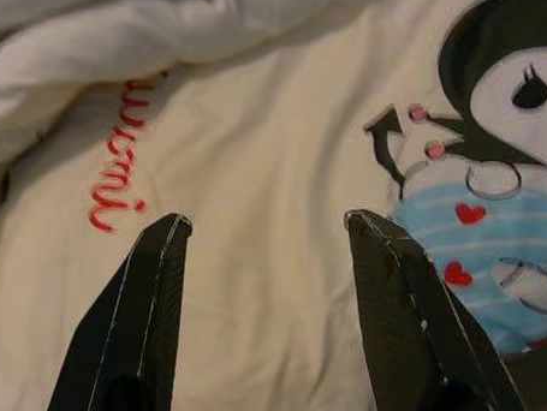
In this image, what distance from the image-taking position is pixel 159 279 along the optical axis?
0.273ft

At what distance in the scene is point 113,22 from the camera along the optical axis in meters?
0.274

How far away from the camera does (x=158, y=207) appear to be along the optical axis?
0.944 ft

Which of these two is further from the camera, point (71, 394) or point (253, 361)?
point (253, 361)

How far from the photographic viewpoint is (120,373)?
0.223 ft

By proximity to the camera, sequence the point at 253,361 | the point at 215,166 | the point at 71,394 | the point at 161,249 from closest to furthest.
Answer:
the point at 71,394 → the point at 161,249 → the point at 253,361 → the point at 215,166

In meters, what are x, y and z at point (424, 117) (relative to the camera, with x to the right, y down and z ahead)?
(0.089, -0.052, 0.298)

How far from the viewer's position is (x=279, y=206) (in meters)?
0.287

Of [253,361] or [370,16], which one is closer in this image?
[253,361]

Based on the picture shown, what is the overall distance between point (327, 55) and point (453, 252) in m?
0.145

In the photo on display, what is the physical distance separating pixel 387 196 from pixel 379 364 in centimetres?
19.8

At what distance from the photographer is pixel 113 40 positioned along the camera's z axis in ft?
0.911

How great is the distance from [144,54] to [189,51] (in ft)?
0.091

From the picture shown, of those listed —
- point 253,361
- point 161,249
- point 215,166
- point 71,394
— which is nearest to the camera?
point 71,394

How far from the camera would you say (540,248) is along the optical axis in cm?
26.7

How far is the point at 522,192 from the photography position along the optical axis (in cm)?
27.3

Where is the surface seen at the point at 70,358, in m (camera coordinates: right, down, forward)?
(-0.029, 0.022, 0.070)

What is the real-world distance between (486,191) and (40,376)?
26.2 centimetres

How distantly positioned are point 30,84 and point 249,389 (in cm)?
20.6

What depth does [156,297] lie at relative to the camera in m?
0.080

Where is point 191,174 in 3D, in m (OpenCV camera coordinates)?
(-0.050, -0.018, 0.296)

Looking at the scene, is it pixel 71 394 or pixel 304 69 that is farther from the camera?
pixel 304 69
